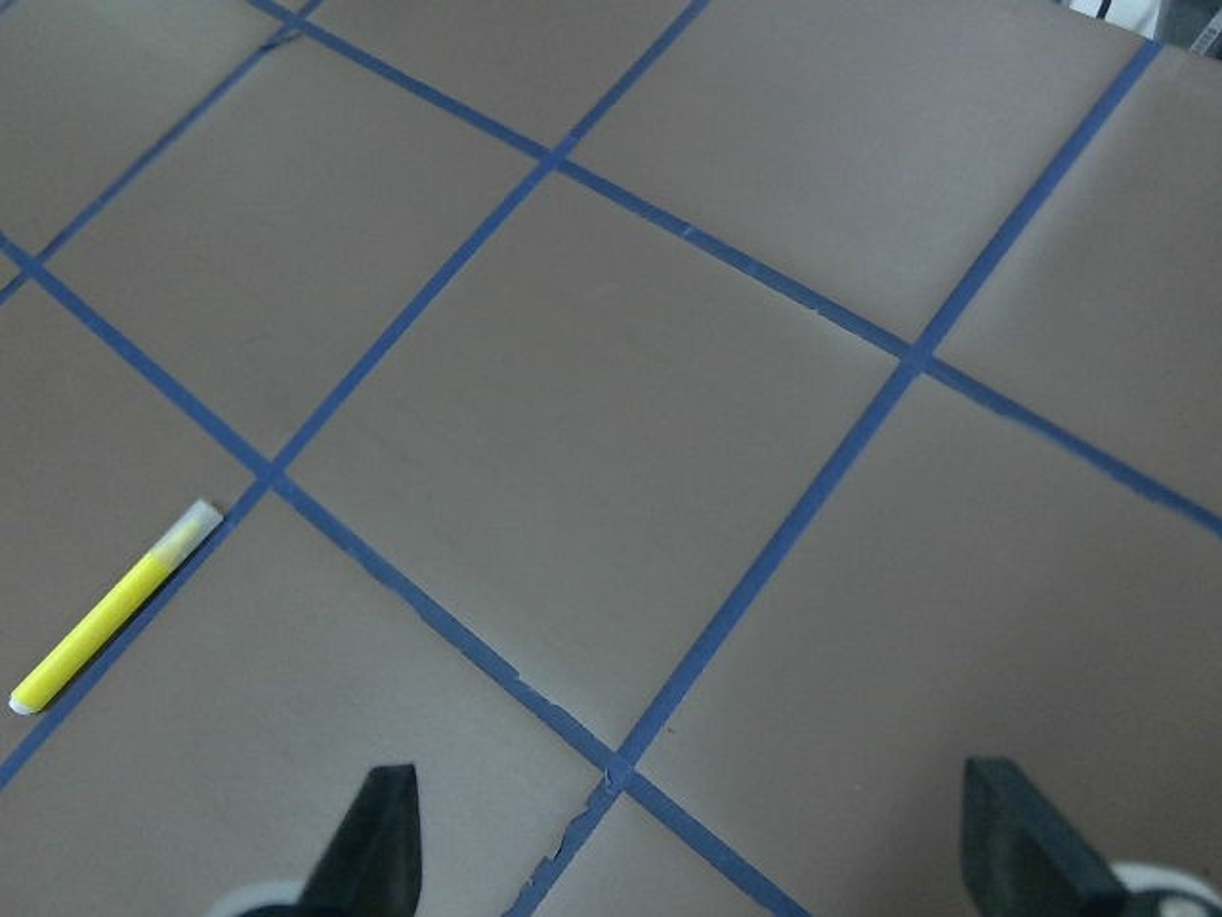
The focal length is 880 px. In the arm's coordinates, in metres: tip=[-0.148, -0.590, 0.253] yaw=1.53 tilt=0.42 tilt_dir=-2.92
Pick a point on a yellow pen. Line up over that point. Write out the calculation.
Yellow pen: pixel (86, 639)
Spot straight below the gripper: (709, 749)
Offset right in the picture ≈ -0.312 m
Offset up in the picture ≈ 0.054 m
Picture right, in the arm's axes = (cos(yaw), sin(yaw)) = (cos(1.53), sin(1.53)) = (0.041, 0.999)
Picture up, in the arm's axes = (-sin(yaw), cos(yaw)) = (-0.999, 0.041)
Move = offset right × picture right + offset up × picture up = -0.312 × (0.041, 0.999) + 0.054 × (-0.999, 0.041) = (-0.067, -0.309) m
Goal = tip + move = (-0.148, -0.590) + (-0.067, -0.309) = (-0.215, -0.899) m
Length of the move = √((-0.067)² + (-0.309)²) = 0.316 m
Lined up already (within 0.02 m)? 0.316 ≥ 0.02, so no
